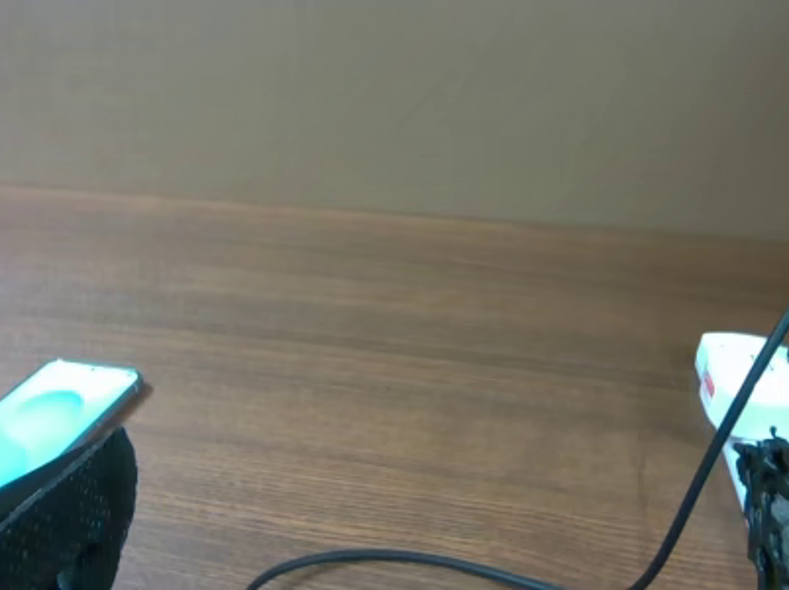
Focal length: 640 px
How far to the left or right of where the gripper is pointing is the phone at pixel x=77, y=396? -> Left: 22 cm.
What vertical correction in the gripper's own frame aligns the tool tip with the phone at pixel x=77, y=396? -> Down: 17 cm.
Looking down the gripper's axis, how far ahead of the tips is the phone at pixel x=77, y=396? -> 23 cm.
